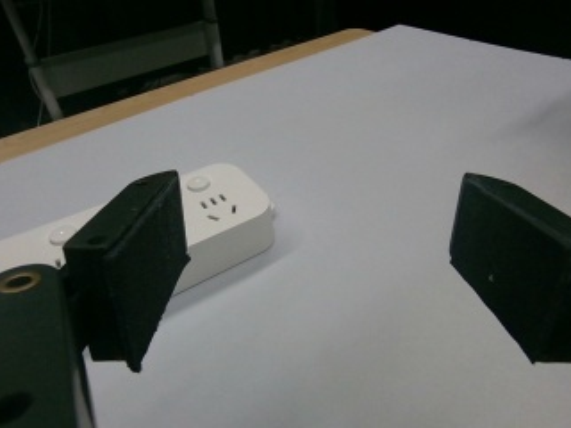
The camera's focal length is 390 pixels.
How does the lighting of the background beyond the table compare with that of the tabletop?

The background is very dark, whereas the tabletop is noticeably brighter.

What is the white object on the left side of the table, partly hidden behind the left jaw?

It is a white power strip.

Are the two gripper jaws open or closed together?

The gripper jaws are open, with a wide gap between them.

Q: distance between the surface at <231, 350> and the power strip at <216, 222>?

Close to 7.4 cm.

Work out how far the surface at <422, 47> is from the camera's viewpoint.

That's 57.6 cm.

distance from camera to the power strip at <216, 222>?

23.2 cm or so.

